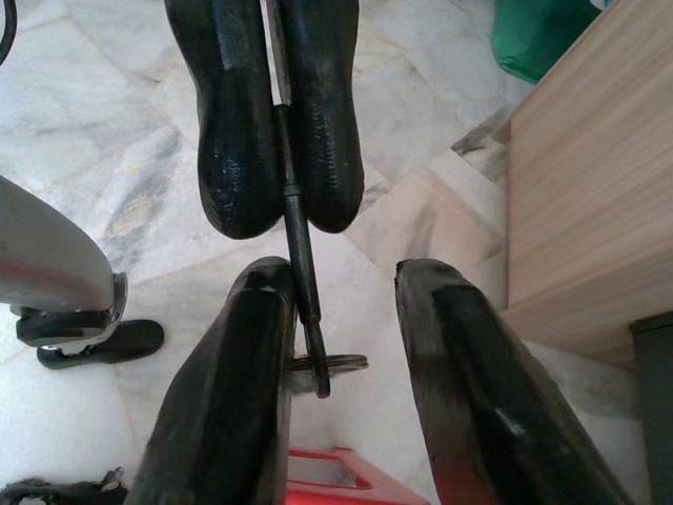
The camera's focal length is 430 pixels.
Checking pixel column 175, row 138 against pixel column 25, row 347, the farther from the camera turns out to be pixel column 175, row 138.
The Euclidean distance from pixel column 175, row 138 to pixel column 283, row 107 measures 93 centimetres.
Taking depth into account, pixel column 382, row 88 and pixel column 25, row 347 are 97 centimetres apart.
